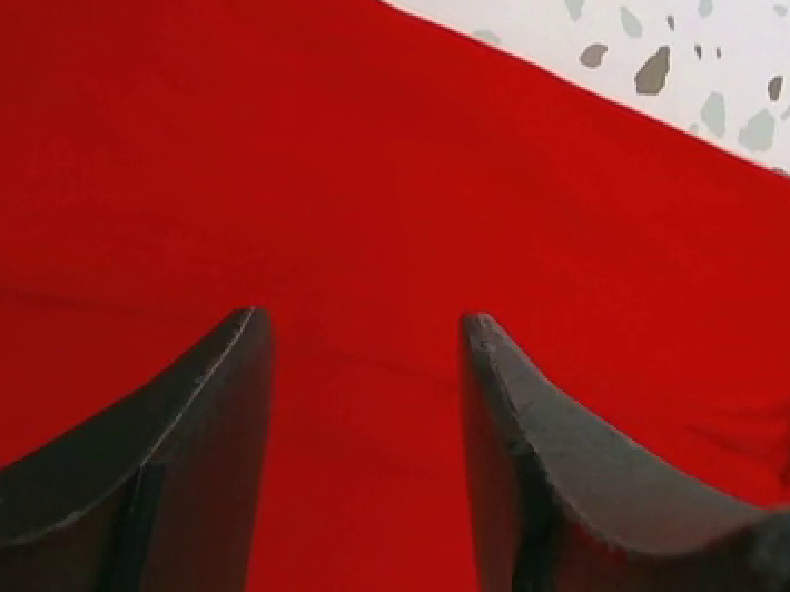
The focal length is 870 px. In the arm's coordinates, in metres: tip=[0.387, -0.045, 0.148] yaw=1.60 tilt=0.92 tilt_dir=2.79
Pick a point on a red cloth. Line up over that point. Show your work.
Red cloth: at (161, 130)
Where the gripper would land: (184, 258)
Gap right in the image ~ -0.008 m
Gap up in the image ~ 0.040 m
Image right, in the arm's axes = (cos(yaw), sin(yaw)) = (cos(1.60), sin(1.60)) = (-0.029, 1.000)
Image up, in the arm's axes = (-sin(yaw), cos(yaw)) = (-1.000, -0.029)
Move = gap right * image right + gap up * image up = -0.008 * (-0.029, 1.000) + 0.040 * (-1.000, -0.029) = (-0.040, -0.009) m
New position = tip + move = (0.387, -0.045) + (-0.040, -0.009) = (0.347, -0.054) m
Length of the move = sqrt((-0.040)**2 + (-0.009)**2) = 0.041 m
Lined up to begin with (within 0.02 m)? 0.041 >= 0.02, so no
